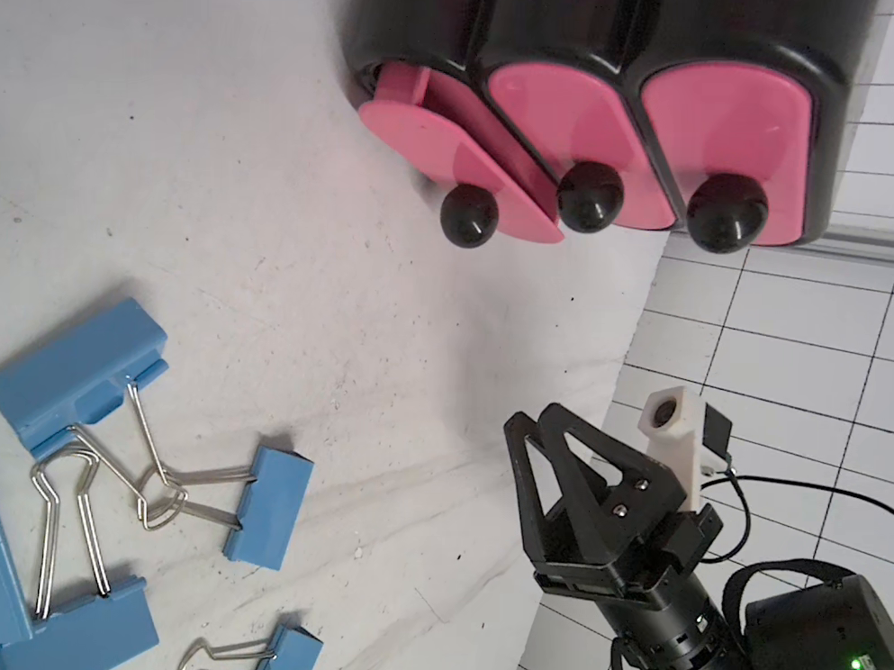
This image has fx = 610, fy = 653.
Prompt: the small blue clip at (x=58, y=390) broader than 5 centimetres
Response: no

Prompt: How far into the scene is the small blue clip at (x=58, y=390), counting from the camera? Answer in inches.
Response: Around 7.4 inches.

